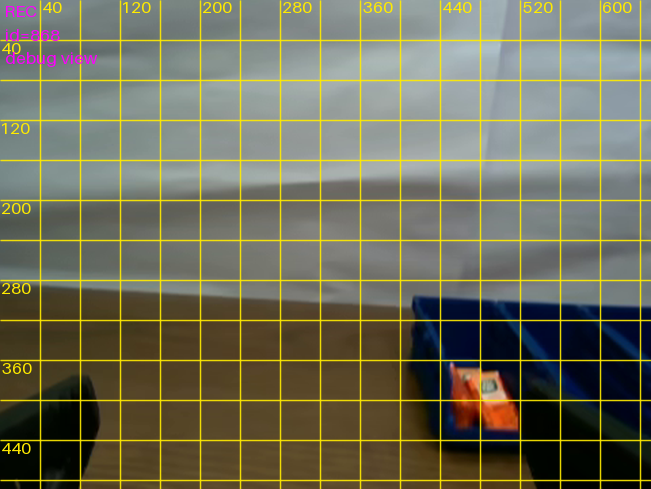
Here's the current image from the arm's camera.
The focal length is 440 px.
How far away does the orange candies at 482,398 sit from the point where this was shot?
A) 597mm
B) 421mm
B
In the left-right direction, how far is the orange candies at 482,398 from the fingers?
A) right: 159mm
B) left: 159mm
A
